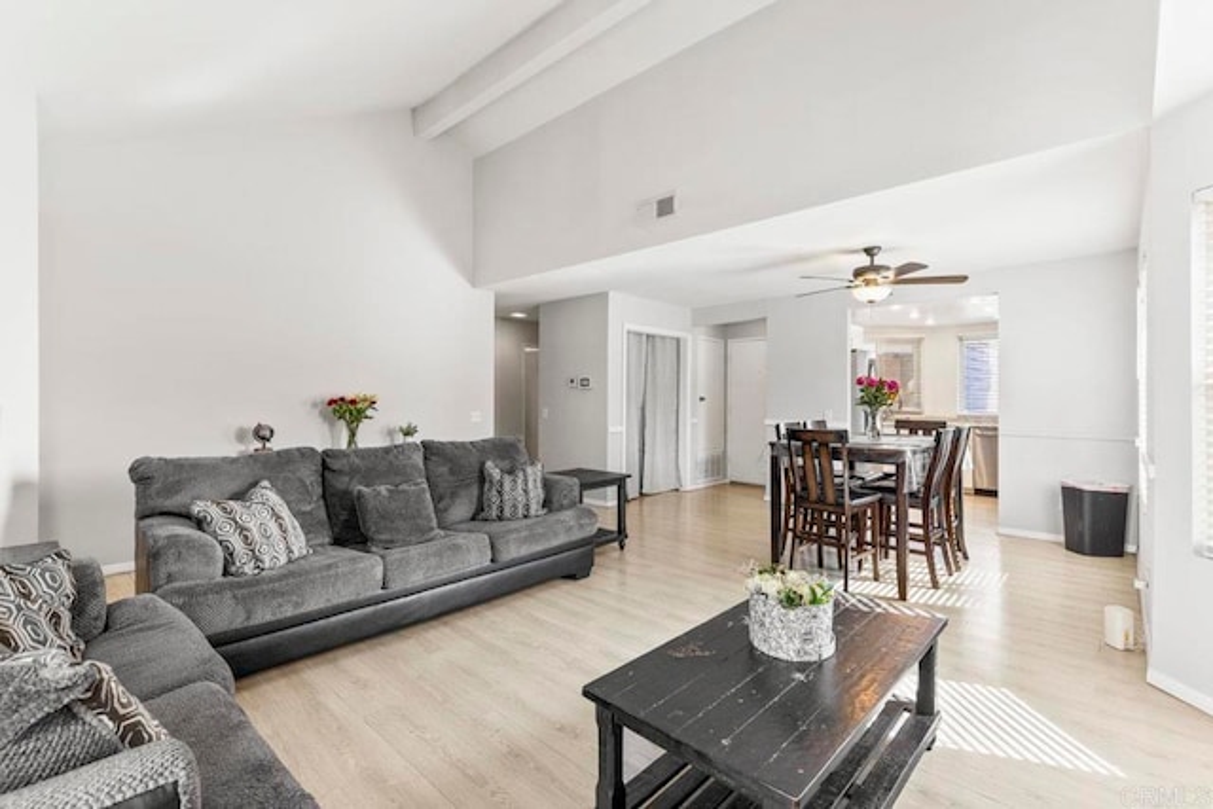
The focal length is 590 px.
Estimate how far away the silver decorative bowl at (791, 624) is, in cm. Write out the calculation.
Endpoints: (747, 627), (834, 627)
Physical size ≈ 26.6 cm
Apparent size = 834 − 747 = 87 px
Distance from the camera = focal length × physical size / apparent size = 590 × 26.6 / 87 = 180.4 cm
